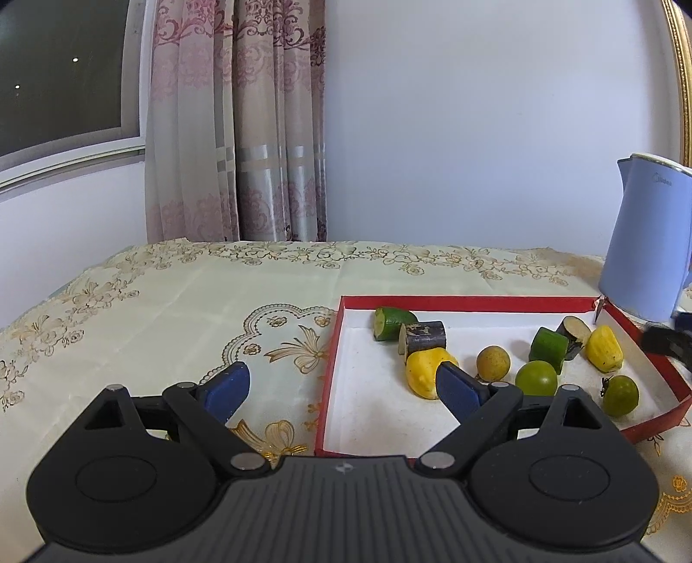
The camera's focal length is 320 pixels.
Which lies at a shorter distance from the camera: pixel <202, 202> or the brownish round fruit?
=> The brownish round fruit, I think.
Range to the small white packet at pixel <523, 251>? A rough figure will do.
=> I don't see the small white packet anywhere in the frame.
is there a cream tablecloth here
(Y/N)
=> Y.
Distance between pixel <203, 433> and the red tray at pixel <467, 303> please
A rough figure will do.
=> 29 cm or so.
